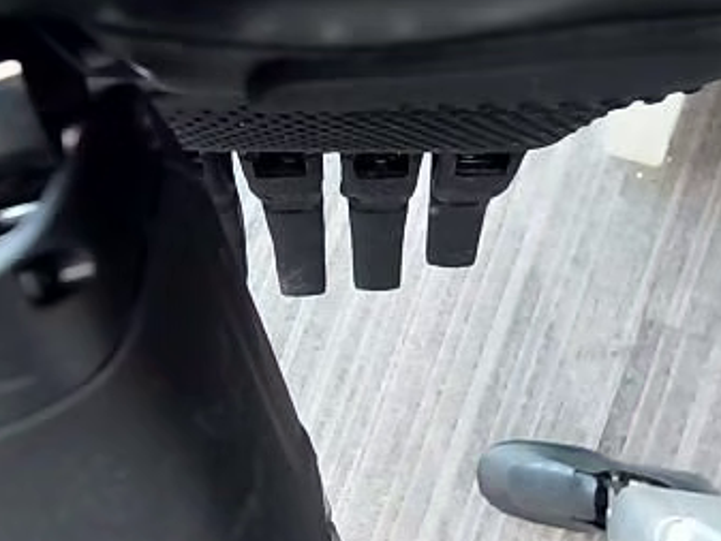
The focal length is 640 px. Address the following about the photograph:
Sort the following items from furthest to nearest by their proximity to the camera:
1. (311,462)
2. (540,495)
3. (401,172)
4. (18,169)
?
(540,495)
(401,172)
(311,462)
(18,169)

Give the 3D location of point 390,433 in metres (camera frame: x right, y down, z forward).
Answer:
(0.030, 0.166, 0.685)

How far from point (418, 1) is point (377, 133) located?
34 mm

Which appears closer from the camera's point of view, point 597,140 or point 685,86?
point 685,86

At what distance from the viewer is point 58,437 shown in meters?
0.049

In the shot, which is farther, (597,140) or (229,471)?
(597,140)

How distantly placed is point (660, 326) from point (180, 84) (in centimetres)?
61.5

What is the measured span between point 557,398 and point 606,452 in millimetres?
60

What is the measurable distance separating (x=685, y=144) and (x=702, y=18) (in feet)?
1.976

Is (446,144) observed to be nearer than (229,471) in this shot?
No

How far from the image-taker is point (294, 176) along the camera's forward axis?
0.128 metres

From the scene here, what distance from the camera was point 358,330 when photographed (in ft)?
2.300

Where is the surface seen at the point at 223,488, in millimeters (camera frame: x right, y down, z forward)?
(-13, 20, 63)

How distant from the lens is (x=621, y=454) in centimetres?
60.7

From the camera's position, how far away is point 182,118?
74 mm

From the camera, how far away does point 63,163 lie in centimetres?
4.9

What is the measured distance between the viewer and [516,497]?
1.954ft

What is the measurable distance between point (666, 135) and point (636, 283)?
14.1 centimetres

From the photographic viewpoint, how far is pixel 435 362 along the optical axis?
0.668 m

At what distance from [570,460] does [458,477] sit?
0.395 feet

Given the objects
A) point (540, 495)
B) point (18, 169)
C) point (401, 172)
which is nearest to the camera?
point (18, 169)

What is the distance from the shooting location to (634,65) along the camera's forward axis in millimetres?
67

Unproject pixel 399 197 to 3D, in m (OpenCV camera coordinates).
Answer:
(0.009, -0.016, 0.143)
